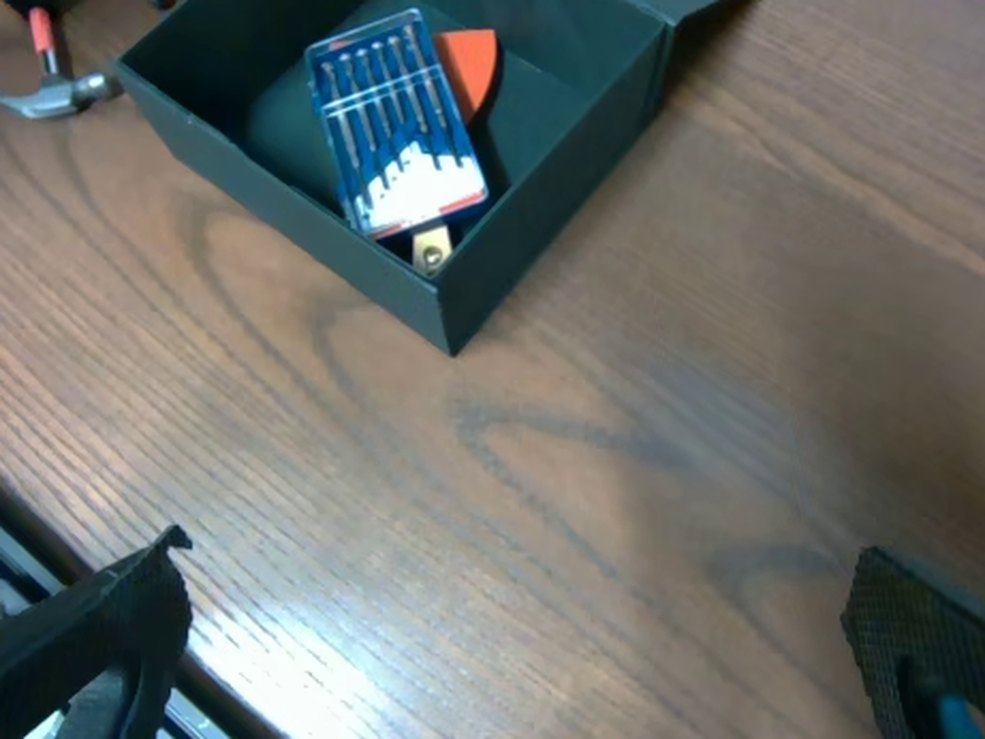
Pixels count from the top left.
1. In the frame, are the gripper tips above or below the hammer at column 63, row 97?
below
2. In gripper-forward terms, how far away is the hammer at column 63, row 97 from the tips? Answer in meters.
0.344
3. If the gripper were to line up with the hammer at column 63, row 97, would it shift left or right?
left
